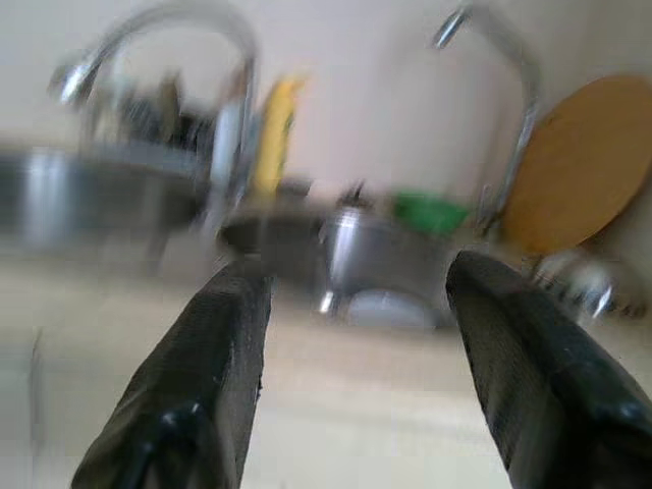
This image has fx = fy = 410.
Find out if the point at (x=52, y=457) is farther than 0.4m from the camera
True or false?
Answer: false
Need the closer of the point at (x=93, y=71) and the point at (x=29, y=388) to the camera.
Answer: the point at (x=29, y=388)
Tell me whether the point at (x=258, y=148) is closer to the camera than the point at (x=429, y=463). True or false?
Answer: false
Depth comparison between the point at (x=69, y=277) and the point at (x=333, y=372): which is farther?
Answer: the point at (x=69, y=277)
Between the point at (x=52, y=457) and the point at (x=69, y=277), what's the distance? Round it.
Answer: 0.10m
